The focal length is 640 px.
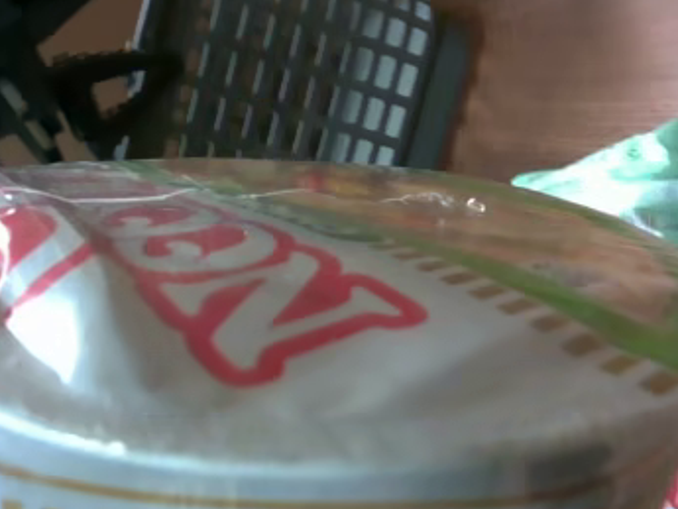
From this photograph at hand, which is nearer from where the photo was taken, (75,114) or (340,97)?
(75,114)

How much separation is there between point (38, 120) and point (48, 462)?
0.29 metres

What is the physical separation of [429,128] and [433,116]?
0.01 metres

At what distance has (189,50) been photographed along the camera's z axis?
47.1 centimetres

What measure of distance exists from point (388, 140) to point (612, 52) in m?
0.20

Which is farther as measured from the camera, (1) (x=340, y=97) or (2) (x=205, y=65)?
(1) (x=340, y=97)

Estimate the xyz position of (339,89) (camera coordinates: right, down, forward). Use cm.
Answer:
(-0.1, -13.8, 53.6)

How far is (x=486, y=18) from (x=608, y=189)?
276 millimetres

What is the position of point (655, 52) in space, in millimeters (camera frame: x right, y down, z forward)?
(179, -116, 385)

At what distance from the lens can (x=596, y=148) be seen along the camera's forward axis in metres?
0.41

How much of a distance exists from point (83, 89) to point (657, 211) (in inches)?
12.10

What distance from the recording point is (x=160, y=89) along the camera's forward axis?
370mm

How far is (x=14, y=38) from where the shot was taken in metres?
0.26

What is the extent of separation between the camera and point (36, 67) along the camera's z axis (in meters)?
0.28

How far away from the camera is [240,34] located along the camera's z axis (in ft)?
1.60

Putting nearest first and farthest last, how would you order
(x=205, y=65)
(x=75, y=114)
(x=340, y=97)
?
(x=75, y=114), (x=205, y=65), (x=340, y=97)

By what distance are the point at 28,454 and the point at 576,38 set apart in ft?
1.55

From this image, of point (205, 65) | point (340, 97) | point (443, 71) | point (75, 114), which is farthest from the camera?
point (443, 71)

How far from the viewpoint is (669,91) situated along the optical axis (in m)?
0.37

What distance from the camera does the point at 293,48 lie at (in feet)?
1.68

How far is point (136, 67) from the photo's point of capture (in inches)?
14.33

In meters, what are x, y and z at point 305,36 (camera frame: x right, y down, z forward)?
(-0.028, -0.176, 0.517)
